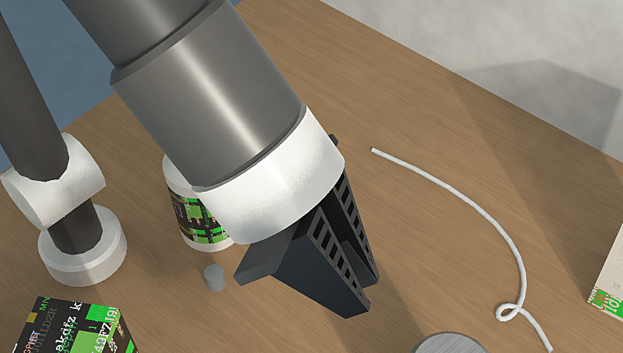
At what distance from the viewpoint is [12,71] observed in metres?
0.616

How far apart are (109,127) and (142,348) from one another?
289 mm

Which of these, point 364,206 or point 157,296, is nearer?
point 157,296

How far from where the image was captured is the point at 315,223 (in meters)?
0.337

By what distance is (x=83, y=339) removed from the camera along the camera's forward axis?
0.521 metres

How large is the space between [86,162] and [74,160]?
1.0 cm

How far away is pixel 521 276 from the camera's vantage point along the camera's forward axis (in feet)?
2.532

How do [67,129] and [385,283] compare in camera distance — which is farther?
[67,129]

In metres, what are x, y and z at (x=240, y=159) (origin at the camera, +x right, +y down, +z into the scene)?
(-0.028, -0.007, 0.318)

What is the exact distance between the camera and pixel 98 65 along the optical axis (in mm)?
1868

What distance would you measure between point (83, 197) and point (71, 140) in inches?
2.04

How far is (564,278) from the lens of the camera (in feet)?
2.534

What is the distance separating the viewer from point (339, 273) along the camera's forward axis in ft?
1.136

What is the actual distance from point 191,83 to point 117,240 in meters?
0.506

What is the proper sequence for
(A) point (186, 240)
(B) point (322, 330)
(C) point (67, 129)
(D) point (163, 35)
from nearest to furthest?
(D) point (163, 35)
(B) point (322, 330)
(A) point (186, 240)
(C) point (67, 129)

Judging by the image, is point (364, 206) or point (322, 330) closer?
point (322, 330)

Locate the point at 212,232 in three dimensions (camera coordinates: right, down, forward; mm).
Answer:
(-96, 54, 781)

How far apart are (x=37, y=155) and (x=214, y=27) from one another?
408mm

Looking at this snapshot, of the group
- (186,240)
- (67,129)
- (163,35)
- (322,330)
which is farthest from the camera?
(67,129)

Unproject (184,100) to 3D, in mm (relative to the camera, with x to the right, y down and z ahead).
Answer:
(-49, -29, 309)

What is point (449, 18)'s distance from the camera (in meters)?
0.903

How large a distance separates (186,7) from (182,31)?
12mm

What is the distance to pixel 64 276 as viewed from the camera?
770 mm
